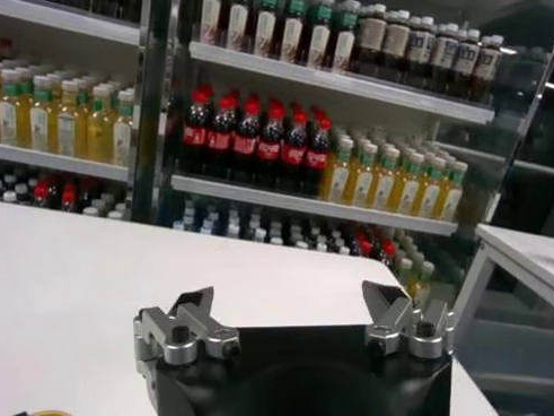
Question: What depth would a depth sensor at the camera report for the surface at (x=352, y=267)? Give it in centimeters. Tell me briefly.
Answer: The camera is 59.5cm from the surface at (x=352, y=267).

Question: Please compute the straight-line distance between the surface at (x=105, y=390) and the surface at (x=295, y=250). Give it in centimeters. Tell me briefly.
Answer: About 36.2cm apart.

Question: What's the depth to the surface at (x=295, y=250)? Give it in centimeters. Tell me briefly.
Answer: It's roughly 60.8cm from the lens.

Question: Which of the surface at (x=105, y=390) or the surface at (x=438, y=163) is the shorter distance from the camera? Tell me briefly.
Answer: I'd say the surface at (x=105, y=390).

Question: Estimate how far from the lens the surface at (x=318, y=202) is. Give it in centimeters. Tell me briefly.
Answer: 109.6cm from the camera.

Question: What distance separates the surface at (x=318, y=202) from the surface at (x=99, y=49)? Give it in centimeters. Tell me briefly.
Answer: Close to 86.8cm.

